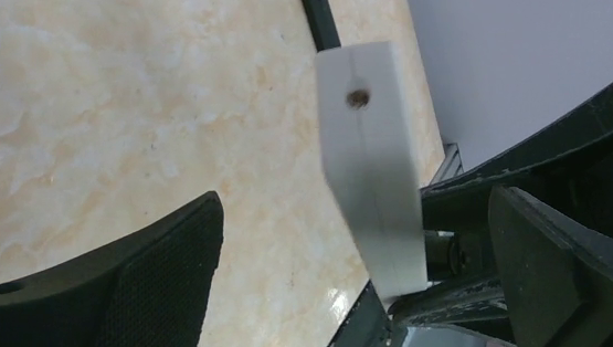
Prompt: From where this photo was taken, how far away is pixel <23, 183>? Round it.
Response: 28cm, roughly.

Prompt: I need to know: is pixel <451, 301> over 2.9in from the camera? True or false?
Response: True

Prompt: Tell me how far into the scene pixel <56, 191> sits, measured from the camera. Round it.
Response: About 29cm.

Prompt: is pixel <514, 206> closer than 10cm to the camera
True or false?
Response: False

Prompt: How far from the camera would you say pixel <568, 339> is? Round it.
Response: Somewhere near 9cm.

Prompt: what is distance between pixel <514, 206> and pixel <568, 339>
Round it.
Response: Around 4cm.

